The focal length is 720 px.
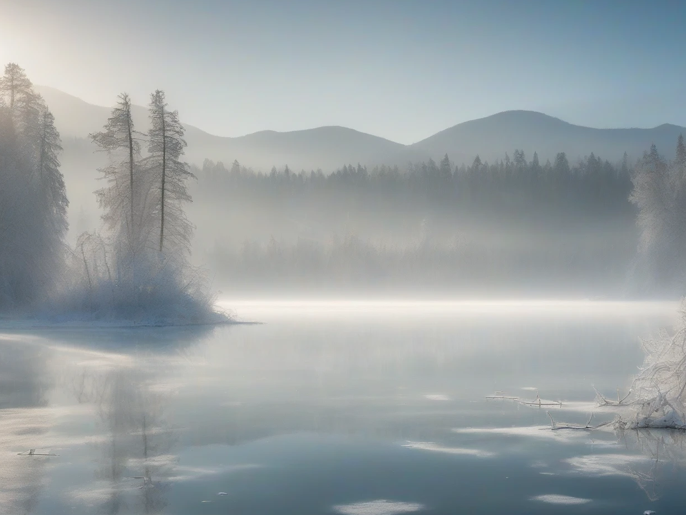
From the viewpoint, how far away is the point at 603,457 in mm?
8258

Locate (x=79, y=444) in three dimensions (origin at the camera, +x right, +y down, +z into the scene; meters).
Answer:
(-3.29, 2.34, 9.18)

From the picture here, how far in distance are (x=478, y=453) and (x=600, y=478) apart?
1.59 m

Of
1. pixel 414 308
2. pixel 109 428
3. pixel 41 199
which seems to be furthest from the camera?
pixel 414 308

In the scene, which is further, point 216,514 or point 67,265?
point 67,265

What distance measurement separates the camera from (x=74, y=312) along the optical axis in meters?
35.9

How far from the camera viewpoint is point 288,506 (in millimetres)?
6517

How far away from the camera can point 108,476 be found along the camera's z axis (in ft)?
24.8

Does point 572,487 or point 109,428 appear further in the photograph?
point 109,428

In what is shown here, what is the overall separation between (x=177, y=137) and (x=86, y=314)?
12065 mm

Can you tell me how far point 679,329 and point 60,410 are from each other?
34.0 ft

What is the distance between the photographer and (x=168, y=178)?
131ft

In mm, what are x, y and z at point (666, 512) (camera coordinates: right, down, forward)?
(2816, 2216, 6101)

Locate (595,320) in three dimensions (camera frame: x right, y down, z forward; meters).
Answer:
(12.28, 3.08, 34.37)

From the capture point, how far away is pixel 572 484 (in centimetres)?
711

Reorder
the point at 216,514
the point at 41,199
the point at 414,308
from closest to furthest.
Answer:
the point at 216,514 → the point at 41,199 → the point at 414,308

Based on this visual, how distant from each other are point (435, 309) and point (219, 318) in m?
18.9

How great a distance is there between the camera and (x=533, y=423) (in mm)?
10260

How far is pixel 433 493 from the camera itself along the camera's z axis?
22.6 ft

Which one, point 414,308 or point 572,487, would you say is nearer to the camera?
point 572,487

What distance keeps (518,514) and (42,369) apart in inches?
553

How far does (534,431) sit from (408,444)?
1914 millimetres

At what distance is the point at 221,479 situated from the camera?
746 centimetres
